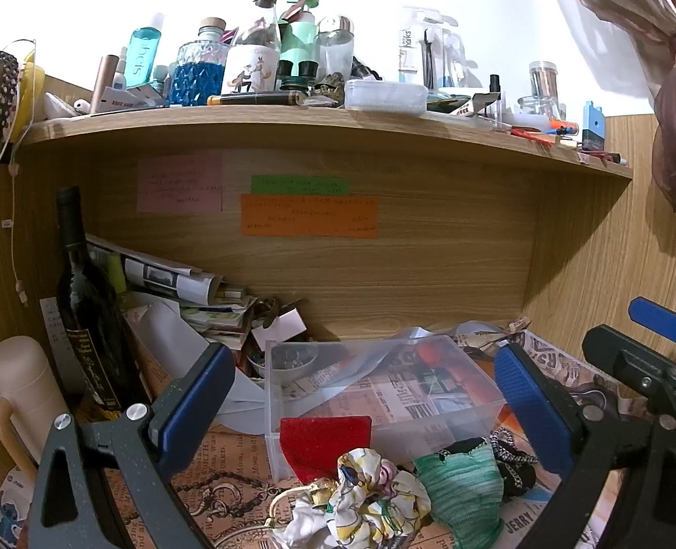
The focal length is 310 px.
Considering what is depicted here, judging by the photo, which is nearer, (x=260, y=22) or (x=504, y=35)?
(x=260, y=22)

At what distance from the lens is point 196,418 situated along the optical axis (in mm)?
78

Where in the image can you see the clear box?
(379, 386)

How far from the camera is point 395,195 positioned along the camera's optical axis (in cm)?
46.1

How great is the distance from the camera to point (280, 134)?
281 millimetres

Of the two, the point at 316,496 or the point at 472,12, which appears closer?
the point at 316,496

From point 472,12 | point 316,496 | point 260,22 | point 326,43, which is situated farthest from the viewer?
point 472,12

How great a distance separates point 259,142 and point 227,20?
245 mm

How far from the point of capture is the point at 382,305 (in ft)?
1.685

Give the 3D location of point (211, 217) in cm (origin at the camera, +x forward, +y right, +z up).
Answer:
(43.5, -19.0, 8.2)

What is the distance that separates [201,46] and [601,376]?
67.0cm

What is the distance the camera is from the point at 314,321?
19.88 inches

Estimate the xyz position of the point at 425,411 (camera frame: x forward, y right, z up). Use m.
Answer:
(0.373, 0.111, -0.183)

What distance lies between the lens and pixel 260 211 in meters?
0.443

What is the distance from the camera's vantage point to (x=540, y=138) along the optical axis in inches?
9.83

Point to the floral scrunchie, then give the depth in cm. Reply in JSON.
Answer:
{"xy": [375, 500], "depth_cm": 19.1}

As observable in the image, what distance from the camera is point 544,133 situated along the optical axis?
25.3 centimetres

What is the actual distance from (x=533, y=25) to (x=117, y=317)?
2.782 ft

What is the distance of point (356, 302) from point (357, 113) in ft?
1.094
